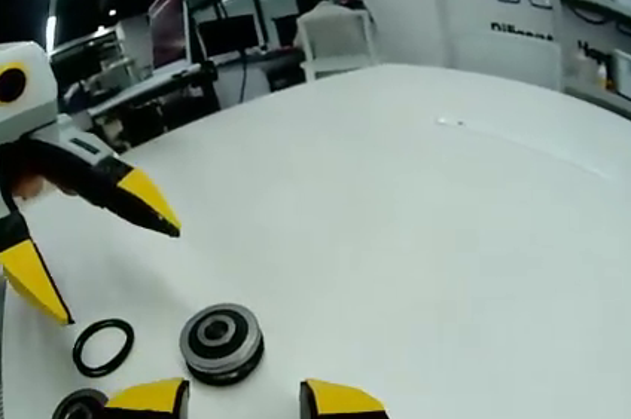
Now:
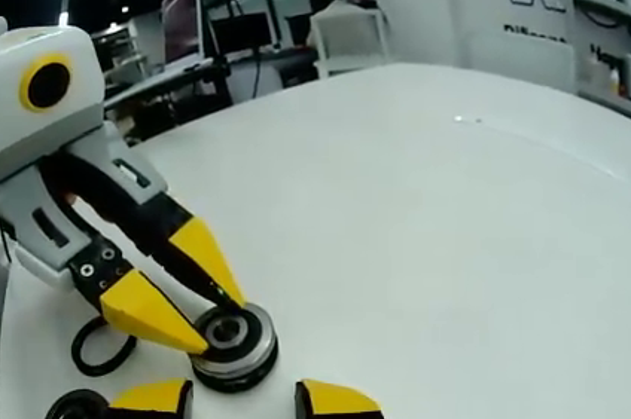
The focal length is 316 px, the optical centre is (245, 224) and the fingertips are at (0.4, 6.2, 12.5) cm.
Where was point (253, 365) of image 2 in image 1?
[241, 360]
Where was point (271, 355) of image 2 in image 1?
[257, 351]
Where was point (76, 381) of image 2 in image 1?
[78, 382]
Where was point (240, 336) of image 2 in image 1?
[228, 334]
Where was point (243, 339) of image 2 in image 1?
[231, 337]
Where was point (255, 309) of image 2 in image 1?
[241, 310]
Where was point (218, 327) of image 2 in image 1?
[208, 327]
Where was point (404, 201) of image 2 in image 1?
[387, 204]
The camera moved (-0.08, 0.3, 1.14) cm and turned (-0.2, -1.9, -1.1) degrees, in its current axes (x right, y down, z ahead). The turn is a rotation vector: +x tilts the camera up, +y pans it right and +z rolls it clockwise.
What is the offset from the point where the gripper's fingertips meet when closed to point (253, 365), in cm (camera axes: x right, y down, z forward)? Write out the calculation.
Same point in image 1: (241, 360)
Lens distortion: small
With the camera's turn undone = (241, 360) rotated by (0.2, 1.9, 1.1) degrees = (249, 359)
Shift in y = 359 - 365 = -6 px, too small to triangulate
Estimated depth ~ 12.5 cm
Right of the camera ~ 0.3 cm
Down from the camera ~ 6.0 cm
Offset = (right, down, depth) - fingertips = (0.3, 6.0, 12.5) - (0.4, 6.2, 12.5) = (-0.1, -0.2, 0.0) cm
Between the fingers? yes
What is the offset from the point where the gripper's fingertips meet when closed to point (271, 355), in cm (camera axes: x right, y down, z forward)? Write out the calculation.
Same point in image 1: (257, 351)
Lens distortion: small
With the camera's turn undone = (257, 351) rotated by (0.2, 1.9, 1.1) degrees = (265, 350)
Shift in x = 265 - 271 = -6 px, too small to triangulate
Estimated depth ~ 13.2 cm
Right of the camera ~ 1.2 cm
Down from the camera ~ 5.9 cm
Offset = (right, down, depth) - fingertips = (1.2, 5.9, 13.2) - (0.4, 6.2, 12.5) = (0.8, -0.3, 0.7) cm
Between the fingers? maybe
